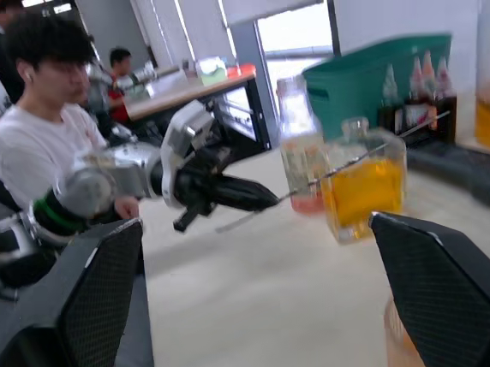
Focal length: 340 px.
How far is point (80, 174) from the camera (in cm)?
38.6
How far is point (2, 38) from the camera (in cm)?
83.5
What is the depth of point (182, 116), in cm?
34.3
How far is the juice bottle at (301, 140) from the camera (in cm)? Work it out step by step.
True span ≈ 19.0 cm
Endpoints: (297, 76), (307, 214)
Span in the image = √((307 - 297)² + (214 - 76)²) = 138 px
Distance from the camera = focal length · true span / span in the image = 340 · 19.0 / 138 = 46.8 cm
